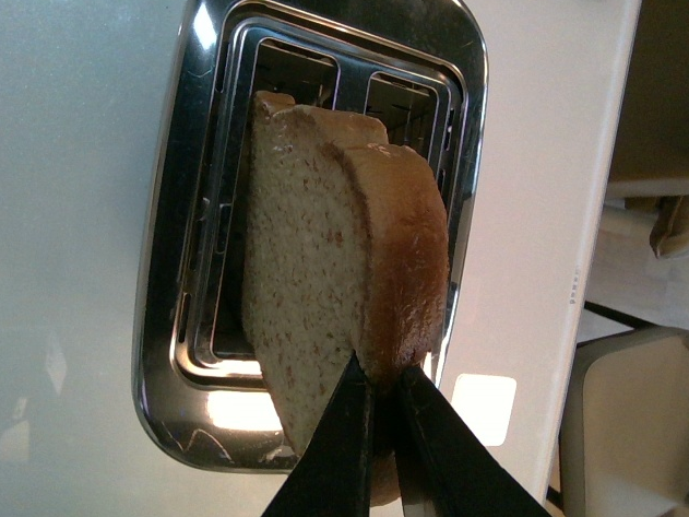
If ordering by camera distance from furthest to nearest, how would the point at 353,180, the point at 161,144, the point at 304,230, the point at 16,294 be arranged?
the point at 16,294
the point at 161,144
the point at 304,230
the point at 353,180

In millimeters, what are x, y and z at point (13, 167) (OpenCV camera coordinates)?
(-245, -67, 320)

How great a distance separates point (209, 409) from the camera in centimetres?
19.1

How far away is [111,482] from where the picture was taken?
35.7cm

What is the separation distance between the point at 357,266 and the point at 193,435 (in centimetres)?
14.2

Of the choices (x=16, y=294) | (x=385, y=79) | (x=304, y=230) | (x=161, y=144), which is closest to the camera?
(x=304, y=230)

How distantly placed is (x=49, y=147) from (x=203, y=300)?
0.237 m

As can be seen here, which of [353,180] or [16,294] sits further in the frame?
[16,294]

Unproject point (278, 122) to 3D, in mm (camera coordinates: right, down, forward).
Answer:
(-23, -47, 152)

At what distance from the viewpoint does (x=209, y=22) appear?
0.600ft

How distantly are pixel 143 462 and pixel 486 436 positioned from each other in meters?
0.357

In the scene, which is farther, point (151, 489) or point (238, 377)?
point (151, 489)

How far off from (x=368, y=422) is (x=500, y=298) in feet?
1.454

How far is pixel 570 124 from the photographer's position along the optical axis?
0.501m

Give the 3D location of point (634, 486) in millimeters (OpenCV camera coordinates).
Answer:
(748, 588, 1101)

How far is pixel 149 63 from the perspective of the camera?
0.347m

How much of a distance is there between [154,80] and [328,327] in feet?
1.056

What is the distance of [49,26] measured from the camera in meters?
0.322

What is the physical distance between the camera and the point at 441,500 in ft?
0.202

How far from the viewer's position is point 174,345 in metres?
0.185

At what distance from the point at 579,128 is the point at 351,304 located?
519mm

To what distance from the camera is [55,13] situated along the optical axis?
0.323m

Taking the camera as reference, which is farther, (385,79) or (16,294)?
(16,294)
